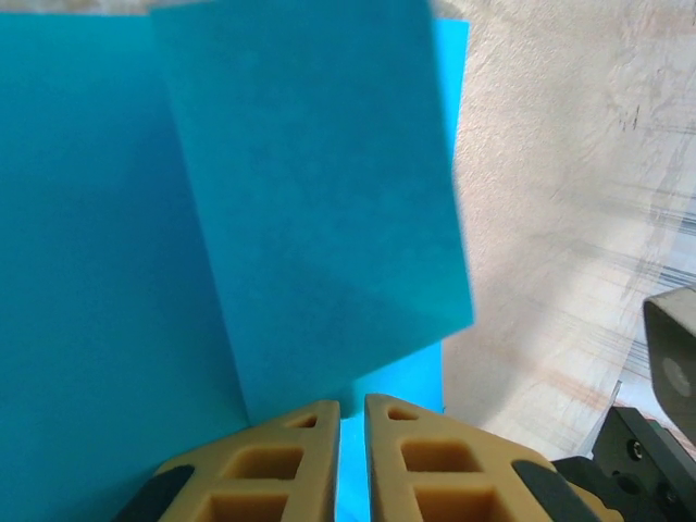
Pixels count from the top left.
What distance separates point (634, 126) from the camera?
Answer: 0.198 m
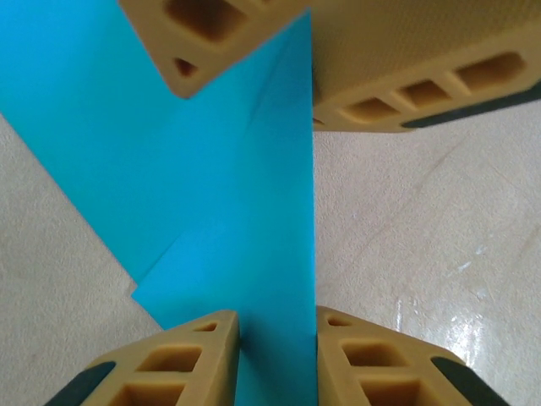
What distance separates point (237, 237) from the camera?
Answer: 0.093 m
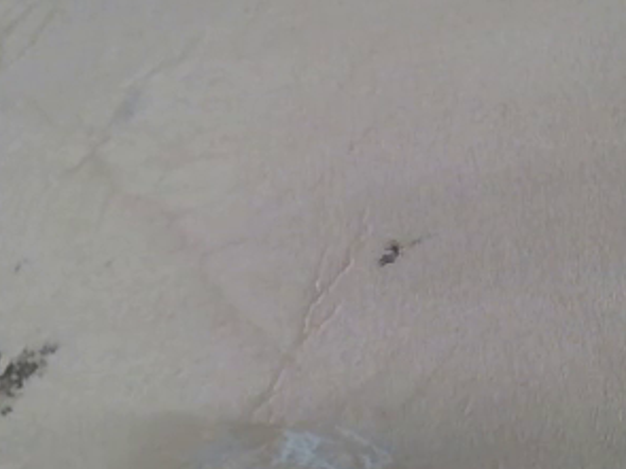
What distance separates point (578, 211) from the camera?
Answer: 0.204 m
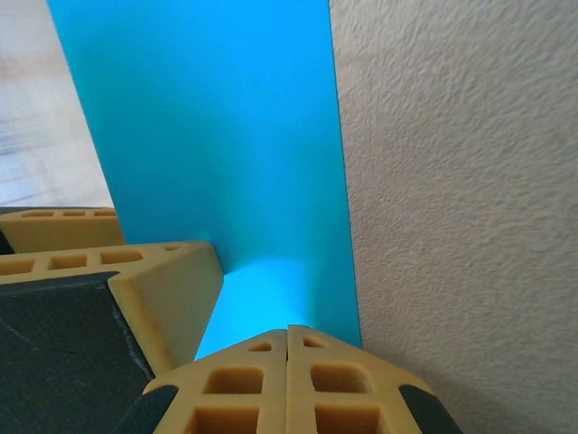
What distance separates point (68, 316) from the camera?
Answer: 0.072 m
